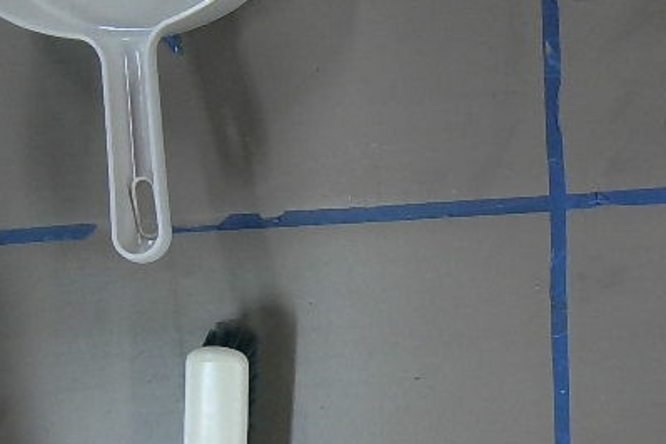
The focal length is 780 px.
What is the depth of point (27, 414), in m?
0.54
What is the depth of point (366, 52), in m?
0.48
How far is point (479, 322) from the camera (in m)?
0.50
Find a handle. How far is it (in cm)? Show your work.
Location: (139, 202)
Edge pixels: (125, 35), (143, 263)
Size in pixels = √((143 - 125)² + (263 - 35)²) = 229 px
Real size ≈ 13.3 cm
Depth = focal length × real size / size in pixels = 780 × 13.3 / 229 = 45.3 cm
